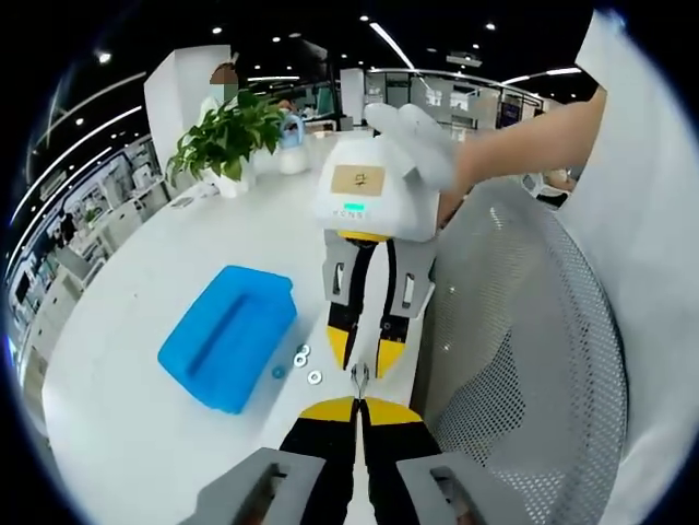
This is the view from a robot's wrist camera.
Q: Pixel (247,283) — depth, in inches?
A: 11.9
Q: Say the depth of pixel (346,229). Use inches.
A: 4.2
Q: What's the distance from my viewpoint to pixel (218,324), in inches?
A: 10.8
